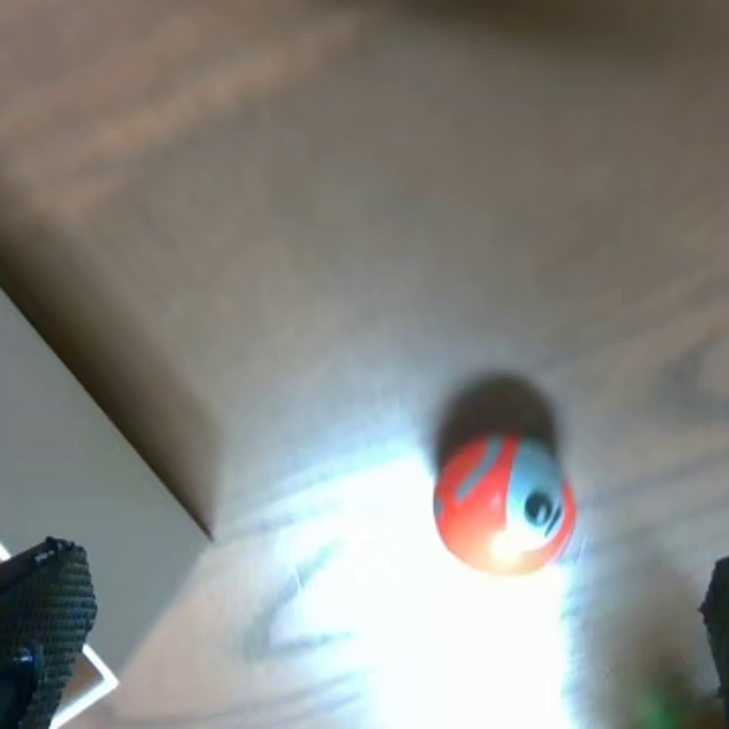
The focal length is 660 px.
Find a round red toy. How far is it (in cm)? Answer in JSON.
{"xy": [505, 497], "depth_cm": 25.2}
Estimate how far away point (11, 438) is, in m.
0.247
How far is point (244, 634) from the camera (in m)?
0.327
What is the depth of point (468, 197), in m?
0.281
